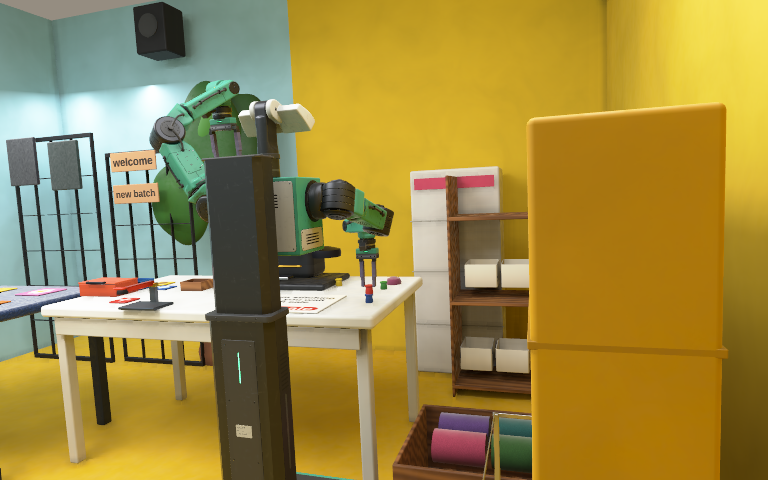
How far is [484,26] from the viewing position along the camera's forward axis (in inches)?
128.18

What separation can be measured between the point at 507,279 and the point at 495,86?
4.484ft

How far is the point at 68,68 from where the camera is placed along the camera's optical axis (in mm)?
4282

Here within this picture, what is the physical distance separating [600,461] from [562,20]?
10.220 feet

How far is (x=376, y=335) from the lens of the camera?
3701mm

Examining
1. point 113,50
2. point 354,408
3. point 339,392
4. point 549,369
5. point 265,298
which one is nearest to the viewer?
point 549,369

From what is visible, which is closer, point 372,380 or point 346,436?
point 372,380

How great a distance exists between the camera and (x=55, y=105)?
14.126 feet

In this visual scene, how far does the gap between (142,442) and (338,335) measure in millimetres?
1377

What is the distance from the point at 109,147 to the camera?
4.24m

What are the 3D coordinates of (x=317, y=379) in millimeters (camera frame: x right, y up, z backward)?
(-427, -895, -3157)

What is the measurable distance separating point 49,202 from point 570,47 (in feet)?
14.14

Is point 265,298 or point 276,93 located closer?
point 265,298

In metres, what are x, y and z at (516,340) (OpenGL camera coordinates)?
(0.790, -0.599, -2.933)

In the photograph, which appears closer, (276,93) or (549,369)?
(549,369)

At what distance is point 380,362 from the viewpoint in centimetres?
342.3

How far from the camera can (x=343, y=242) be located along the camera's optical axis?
370.2 cm

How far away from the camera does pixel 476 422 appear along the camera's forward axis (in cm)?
178.2

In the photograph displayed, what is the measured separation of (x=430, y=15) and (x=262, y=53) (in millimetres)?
1304

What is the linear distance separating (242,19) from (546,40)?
7.360 ft

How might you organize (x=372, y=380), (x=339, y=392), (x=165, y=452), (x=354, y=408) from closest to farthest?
1. (x=372, y=380)
2. (x=165, y=452)
3. (x=354, y=408)
4. (x=339, y=392)

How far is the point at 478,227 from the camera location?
3.00 metres

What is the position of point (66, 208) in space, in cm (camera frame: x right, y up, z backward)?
(-283.4, 28.1, -439.1)
